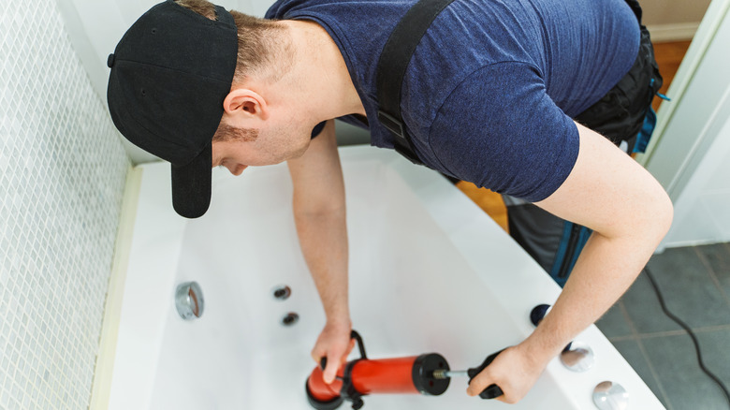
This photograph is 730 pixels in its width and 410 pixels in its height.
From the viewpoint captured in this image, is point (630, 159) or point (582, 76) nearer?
point (630, 159)

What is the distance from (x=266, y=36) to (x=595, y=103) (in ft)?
1.91

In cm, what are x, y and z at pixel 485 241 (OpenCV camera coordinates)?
(22, 7, 100)

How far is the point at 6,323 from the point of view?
0.64m

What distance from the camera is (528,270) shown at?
936mm

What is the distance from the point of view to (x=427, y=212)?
1084mm

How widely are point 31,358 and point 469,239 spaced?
0.70 meters

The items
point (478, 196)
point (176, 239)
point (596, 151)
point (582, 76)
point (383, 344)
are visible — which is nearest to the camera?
point (596, 151)

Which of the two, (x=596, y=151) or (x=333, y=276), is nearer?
(x=596, y=151)

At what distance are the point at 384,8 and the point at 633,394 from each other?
0.63 metres

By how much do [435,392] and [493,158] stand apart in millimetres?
499

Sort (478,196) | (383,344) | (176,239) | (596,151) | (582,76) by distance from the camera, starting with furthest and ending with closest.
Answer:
1. (478,196)
2. (383,344)
3. (176,239)
4. (582,76)
5. (596,151)

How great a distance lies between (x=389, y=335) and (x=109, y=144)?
0.74m

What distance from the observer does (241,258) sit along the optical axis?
1251 millimetres

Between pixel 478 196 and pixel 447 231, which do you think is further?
pixel 478 196

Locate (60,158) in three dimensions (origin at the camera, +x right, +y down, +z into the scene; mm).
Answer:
(-469, -71, 843)

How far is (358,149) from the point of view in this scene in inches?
48.4

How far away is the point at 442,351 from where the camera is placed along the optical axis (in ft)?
3.67

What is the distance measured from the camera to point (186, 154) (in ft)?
2.25

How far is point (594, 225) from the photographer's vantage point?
0.69m

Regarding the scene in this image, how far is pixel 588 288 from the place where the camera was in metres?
0.73

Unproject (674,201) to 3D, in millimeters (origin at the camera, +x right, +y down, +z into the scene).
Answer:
(819, -9, 1451)

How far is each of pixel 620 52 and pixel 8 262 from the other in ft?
3.07
